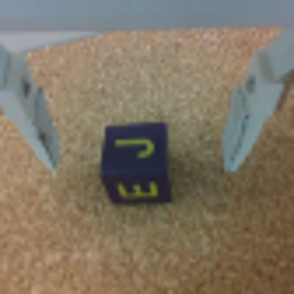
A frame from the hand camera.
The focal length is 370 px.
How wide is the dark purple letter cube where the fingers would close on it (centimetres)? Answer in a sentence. That'd be about 3 centimetres.
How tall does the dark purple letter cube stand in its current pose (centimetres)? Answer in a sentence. It stands 3 centimetres high.
